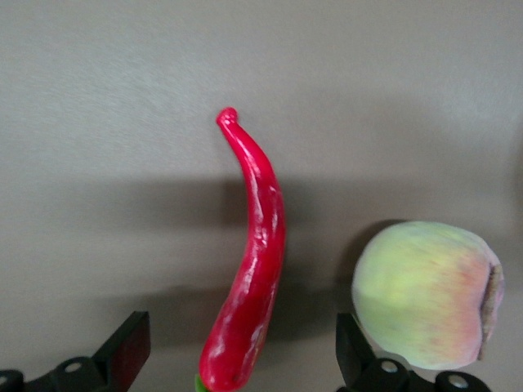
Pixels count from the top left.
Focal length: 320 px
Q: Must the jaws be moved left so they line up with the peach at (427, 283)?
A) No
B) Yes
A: A
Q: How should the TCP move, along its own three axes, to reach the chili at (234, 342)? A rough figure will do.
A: Left 5 mm; down 12 mm; back 1 mm.
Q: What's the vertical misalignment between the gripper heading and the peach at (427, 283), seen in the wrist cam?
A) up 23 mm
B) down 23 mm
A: A
